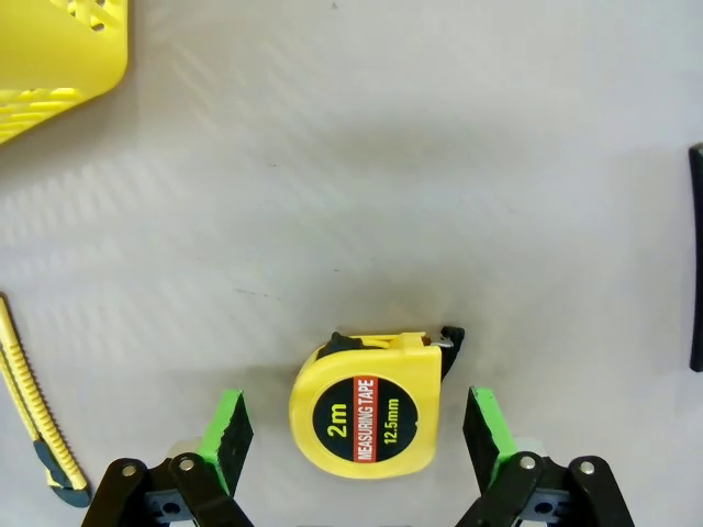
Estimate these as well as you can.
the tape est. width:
0.056 m
